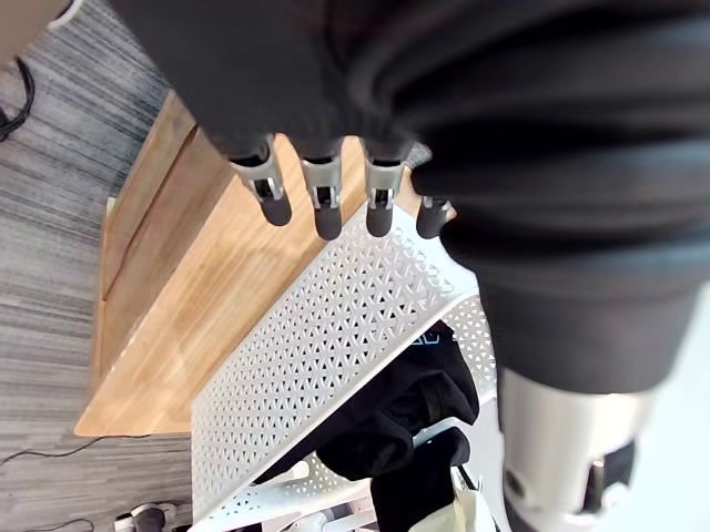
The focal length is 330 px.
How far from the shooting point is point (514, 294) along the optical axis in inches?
2.65

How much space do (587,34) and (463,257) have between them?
40 mm

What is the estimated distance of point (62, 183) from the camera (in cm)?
60.0

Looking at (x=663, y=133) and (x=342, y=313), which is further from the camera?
(x=342, y=313)

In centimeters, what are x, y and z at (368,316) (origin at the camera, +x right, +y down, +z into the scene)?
(0.3, 3.0, 25.5)

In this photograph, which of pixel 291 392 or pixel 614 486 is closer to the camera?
pixel 614 486

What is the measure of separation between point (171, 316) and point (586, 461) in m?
0.327

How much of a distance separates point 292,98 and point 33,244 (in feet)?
2.846

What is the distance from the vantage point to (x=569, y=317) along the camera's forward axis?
0.209ft

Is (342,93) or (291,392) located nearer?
(342,93)

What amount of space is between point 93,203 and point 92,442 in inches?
43.20

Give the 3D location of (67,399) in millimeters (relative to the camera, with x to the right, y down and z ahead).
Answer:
(-916, 378, 1033)

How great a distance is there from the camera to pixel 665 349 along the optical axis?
0.205 ft

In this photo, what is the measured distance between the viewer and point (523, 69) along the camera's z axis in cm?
4.8

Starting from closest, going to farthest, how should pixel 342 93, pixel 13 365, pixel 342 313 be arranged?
pixel 342 93 → pixel 342 313 → pixel 13 365

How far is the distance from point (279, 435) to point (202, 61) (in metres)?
0.284

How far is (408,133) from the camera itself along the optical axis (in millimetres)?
68

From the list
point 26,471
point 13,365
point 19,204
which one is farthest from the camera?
point 26,471

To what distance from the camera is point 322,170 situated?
12.7 cm

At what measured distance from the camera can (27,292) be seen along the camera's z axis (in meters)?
0.728

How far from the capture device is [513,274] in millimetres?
64

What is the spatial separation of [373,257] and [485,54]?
0.723 feet

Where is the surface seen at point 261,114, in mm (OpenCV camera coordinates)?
(-24, -37, 78)
